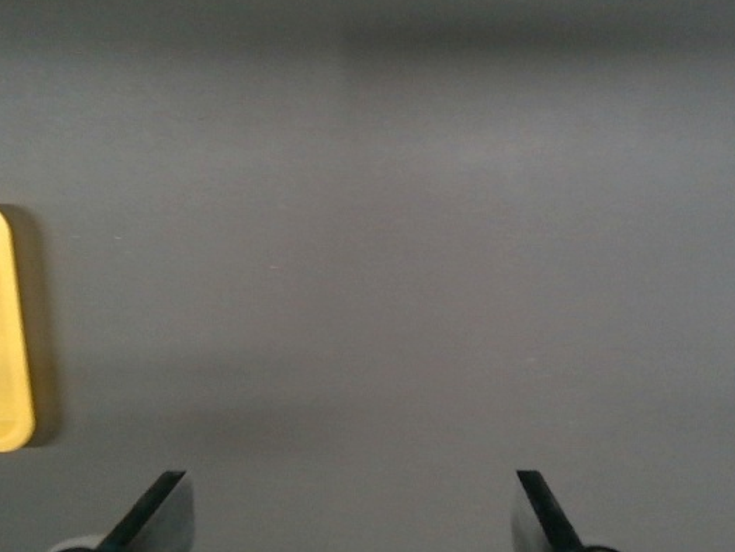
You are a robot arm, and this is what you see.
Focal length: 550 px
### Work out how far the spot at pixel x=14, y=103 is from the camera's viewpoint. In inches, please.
21.6

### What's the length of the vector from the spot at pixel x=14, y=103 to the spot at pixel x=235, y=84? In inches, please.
8.7

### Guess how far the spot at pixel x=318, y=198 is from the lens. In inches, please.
22.0

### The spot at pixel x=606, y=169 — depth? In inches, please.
21.8

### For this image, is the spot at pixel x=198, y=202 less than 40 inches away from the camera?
Yes

